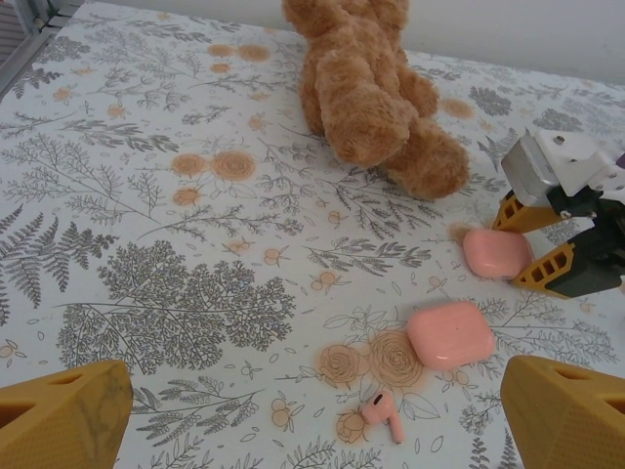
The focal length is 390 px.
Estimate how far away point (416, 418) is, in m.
0.25
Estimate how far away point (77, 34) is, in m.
0.45
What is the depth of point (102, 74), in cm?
41.4
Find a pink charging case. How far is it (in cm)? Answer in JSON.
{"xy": [450, 334], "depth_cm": 26.7}
